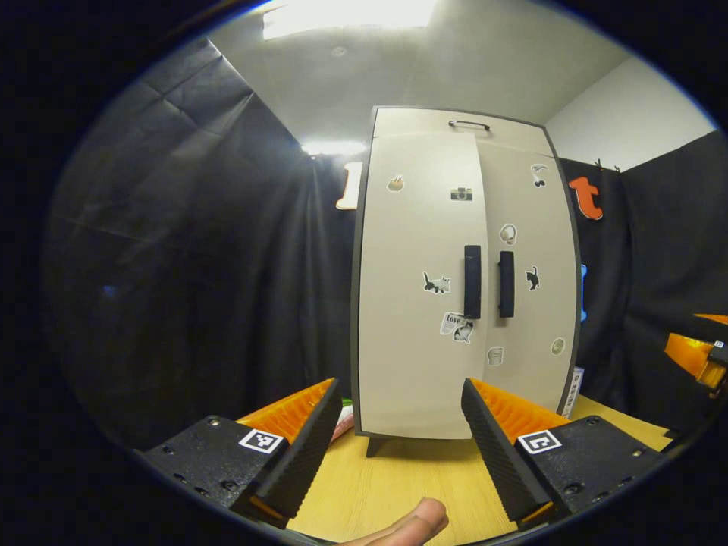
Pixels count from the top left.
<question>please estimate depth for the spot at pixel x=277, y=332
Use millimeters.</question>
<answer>885 millimeters.</answer>
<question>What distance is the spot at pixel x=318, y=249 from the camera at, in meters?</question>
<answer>1.024 meters.</answer>
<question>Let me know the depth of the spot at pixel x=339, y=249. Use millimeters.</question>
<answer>1024 millimeters.</answer>
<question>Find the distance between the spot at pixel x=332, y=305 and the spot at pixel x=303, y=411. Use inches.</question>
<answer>35.8 inches.</answer>
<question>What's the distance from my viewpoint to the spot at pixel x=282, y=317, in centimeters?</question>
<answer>89.8 centimeters.</answer>
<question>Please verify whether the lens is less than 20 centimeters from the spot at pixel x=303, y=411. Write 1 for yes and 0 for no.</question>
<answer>1</answer>
